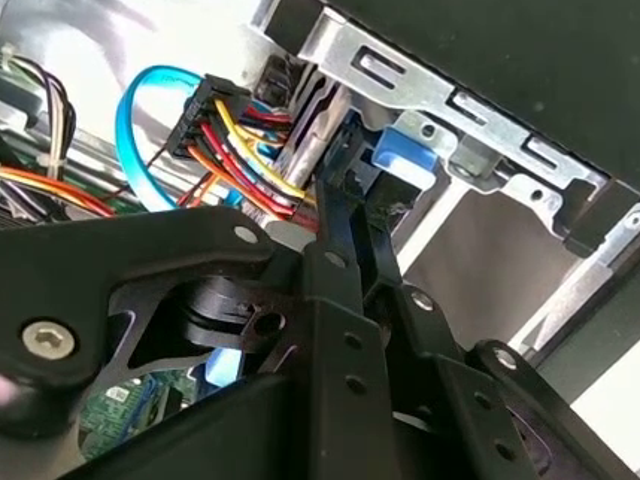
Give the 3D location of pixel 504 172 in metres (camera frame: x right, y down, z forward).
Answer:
(0.049, -0.018, 0.160)

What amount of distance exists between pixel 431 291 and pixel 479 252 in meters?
0.04

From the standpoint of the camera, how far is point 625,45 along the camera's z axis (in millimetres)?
130

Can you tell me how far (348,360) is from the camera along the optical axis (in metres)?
0.09

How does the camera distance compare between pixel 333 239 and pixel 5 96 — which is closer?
pixel 333 239

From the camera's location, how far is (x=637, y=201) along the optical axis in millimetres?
152

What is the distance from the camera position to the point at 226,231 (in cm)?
11.0

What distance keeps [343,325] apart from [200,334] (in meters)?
0.03

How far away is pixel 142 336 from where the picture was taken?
0.10 metres

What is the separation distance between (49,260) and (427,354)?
65 millimetres

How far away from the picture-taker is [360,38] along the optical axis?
0.430ft

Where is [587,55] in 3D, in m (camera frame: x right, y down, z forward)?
(0.057, -0.039, 0.130)

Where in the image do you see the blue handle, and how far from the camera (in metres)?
(399, 172), 0.155 metres

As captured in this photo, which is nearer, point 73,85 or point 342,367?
point 342,367

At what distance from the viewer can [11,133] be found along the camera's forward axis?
0.30 metres

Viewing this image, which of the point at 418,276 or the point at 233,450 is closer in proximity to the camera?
the point at 233,450

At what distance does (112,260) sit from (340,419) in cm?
4.1

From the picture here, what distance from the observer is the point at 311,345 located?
8.7cm
